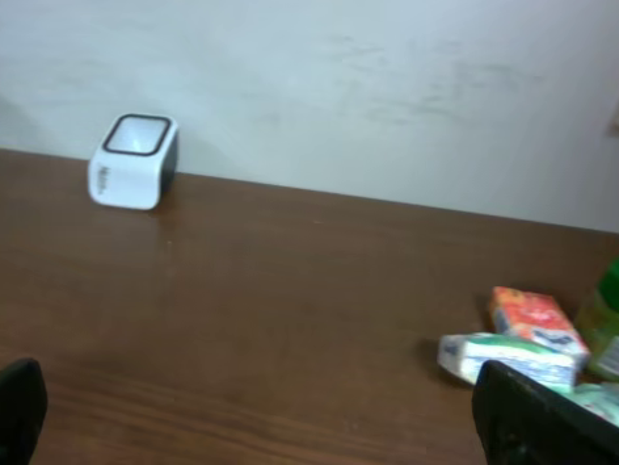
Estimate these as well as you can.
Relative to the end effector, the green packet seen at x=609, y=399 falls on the right.
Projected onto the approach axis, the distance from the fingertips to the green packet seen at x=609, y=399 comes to 5 in.
